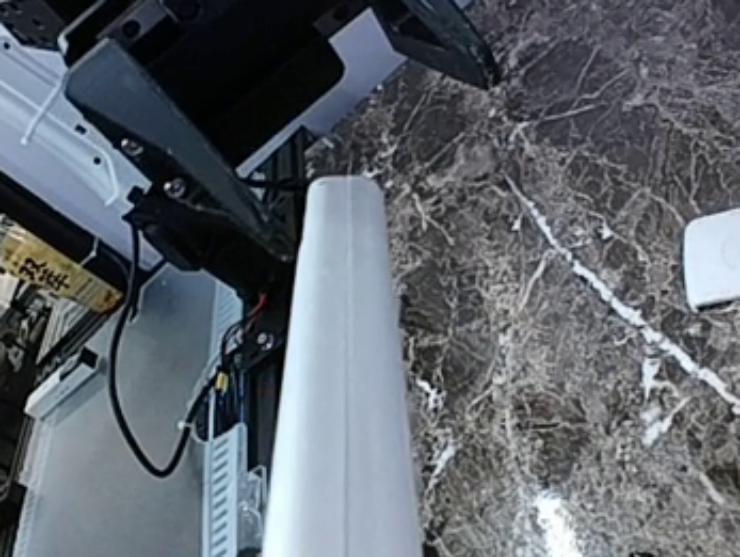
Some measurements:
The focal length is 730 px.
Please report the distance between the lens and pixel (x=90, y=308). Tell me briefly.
Its depth is about 36.6 inches.
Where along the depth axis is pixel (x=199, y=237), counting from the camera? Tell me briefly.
It's roughly 21.9 inches from the lens.
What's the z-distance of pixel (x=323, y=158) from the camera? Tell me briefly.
Close to 27.9 inches.
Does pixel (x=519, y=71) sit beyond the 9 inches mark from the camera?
Yes.
